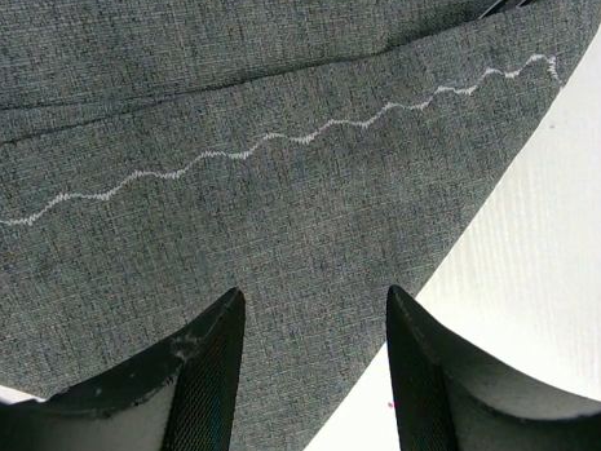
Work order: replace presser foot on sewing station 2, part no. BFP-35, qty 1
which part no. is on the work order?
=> Part no. BFP-35
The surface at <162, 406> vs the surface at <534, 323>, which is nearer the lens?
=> the surface at <162, 406>
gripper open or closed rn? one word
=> Open
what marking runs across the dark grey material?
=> A pale, wavy zigzag line of stitching runs across it.
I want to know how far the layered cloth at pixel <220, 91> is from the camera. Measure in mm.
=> about 168mm
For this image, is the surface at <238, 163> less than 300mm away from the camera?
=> yes
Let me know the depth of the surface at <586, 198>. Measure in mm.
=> about 237mm
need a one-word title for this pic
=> Cloth
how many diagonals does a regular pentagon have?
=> A regular pentagon has five diagonals.
